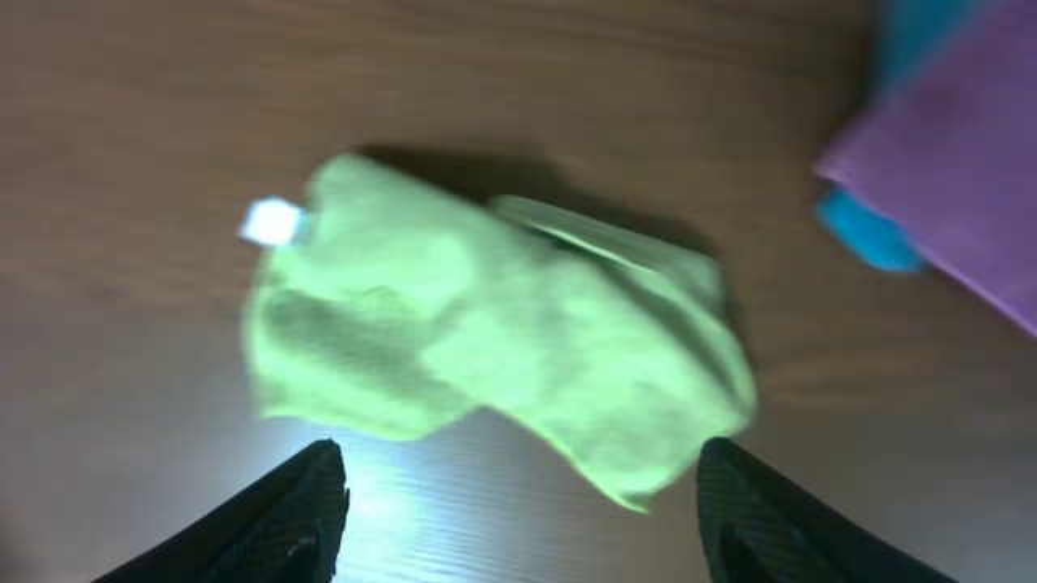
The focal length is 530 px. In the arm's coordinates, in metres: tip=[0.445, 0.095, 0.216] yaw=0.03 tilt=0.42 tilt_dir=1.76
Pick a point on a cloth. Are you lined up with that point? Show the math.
Cloth: at (488, 342)
Spot straight below the gripper: (541, 346)
Error right in the image ≈ -0.029 m
Error up in the image ≈ 0.003 m
Image right, in the arm's axes = (cos(yaw), sin(yaw)) = (cos(0.03), sin(0.03)) = (1.000, 0.030)
Image up, in the arm's axes = (-sin(yaw), cos(yaw)) = (-0.030, 1.000)
Move = error right × image right + error up × image up = -0.029 × (1.000, 0.030) + 0.003 × (-0.030, 1.000) = (-0.029, 0.002) m
New position = tip + move = (0.445, 0.095) + (-0.029, 0.002) = (0.416, 0.097) m
Distance to move = √((-0.029)² + 0.002²) = 0.029 m
Lined up (within 0.02 m)? 0.029 ≥ 0.02, so no
